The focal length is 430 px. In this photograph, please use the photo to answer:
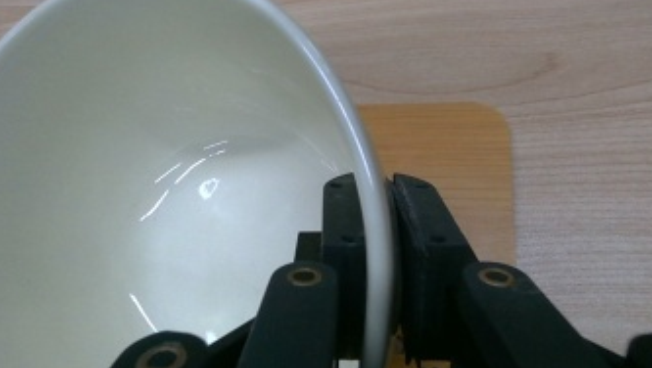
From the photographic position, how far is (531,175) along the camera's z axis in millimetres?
142

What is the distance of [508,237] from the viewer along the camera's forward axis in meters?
0.136

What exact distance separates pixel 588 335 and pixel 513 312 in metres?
0.084

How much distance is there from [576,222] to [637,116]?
0.146ft

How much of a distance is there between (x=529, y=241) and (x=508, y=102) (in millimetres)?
52

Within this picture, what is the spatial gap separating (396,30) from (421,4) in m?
0.016

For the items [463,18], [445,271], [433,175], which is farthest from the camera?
[463,18]

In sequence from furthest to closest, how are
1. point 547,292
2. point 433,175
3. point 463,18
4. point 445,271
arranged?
point 463,18
point 433,175
point 547,292
point 445,271

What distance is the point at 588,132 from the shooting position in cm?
14.3

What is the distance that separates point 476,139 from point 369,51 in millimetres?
60

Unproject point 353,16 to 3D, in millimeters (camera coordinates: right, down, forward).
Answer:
(12, -73, 185)

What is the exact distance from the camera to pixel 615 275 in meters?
0.125

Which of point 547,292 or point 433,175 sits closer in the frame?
point 547,292

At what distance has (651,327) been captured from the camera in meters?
0.118

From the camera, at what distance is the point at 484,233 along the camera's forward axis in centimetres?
13.8

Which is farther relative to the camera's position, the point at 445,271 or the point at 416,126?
the point at 416,126

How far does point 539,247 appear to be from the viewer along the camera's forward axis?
0.437 ft

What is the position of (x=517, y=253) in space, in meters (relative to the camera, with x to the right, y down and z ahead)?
(0.062, 0.022, 0.134)

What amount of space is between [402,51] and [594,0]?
76mm

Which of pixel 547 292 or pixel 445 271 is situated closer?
pixel 445 271

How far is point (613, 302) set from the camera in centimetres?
12.3

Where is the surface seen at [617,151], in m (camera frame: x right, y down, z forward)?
(0.098, -0.011, 0.138)

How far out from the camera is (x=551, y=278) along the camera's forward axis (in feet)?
0.424
